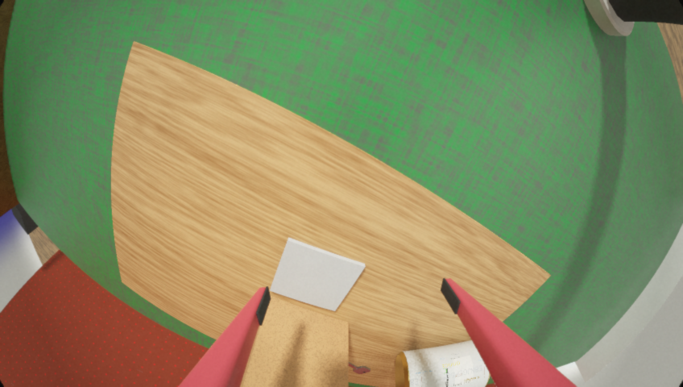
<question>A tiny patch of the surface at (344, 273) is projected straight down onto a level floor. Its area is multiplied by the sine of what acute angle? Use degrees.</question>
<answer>around 90 degrees</answer>
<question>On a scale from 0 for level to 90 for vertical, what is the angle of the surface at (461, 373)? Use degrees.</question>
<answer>around 60 degrees</answer>
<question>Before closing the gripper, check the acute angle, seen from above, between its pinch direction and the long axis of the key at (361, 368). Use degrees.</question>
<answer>around 53 degrees</answer>
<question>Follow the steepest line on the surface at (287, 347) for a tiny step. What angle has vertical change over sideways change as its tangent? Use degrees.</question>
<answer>around 90 degrees</answer>
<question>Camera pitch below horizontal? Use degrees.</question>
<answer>around 65 degrees</answer>
